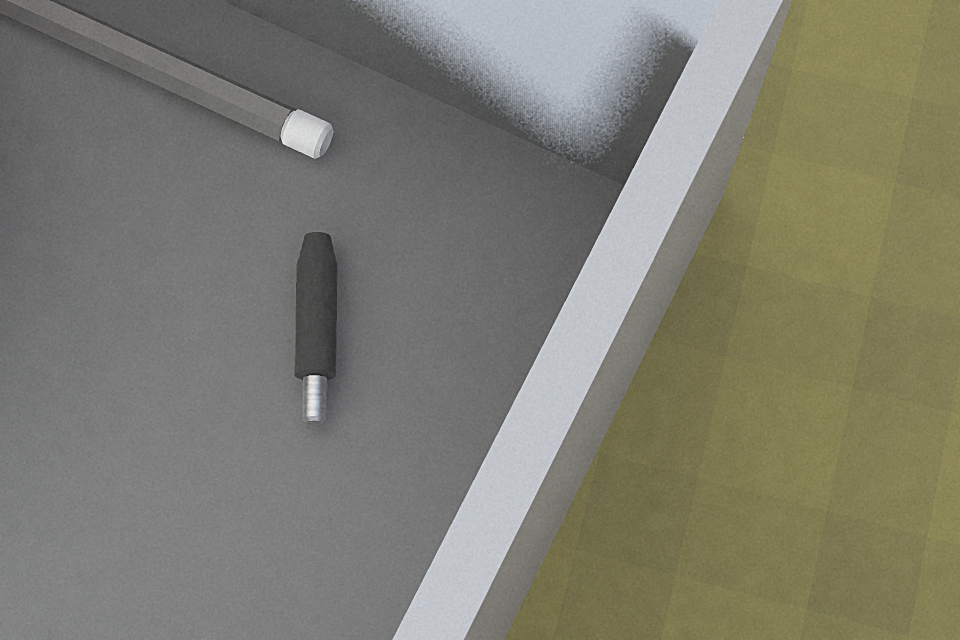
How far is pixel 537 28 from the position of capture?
0.382m

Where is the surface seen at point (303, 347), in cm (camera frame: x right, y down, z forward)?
(-3.9, 0.6, 41.2)

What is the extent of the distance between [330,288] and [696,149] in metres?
0.130

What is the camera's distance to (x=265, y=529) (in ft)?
1.339

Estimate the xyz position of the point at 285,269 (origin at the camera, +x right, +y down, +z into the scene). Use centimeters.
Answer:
(-4.5, -1.2, 42.7)

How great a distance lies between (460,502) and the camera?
0.410 metres

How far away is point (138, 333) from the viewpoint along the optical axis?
422 millimetres

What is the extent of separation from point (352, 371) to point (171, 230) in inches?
2.15

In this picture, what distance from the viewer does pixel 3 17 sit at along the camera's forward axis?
0.446 meters

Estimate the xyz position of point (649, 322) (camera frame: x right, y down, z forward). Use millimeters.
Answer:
(35, 1, 381)

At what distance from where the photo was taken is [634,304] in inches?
12.20

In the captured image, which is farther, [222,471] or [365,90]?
[365,90]

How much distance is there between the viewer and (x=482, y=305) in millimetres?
424

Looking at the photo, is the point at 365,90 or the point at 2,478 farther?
the point at 365,90

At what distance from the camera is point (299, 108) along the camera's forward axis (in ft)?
1.442

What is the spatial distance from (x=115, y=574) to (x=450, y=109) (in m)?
0.133

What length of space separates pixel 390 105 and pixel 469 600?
181 mm

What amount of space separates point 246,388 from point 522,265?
0.069m

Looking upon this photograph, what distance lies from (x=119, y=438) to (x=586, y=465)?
105 mm

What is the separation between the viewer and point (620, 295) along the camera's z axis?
0.990 feet
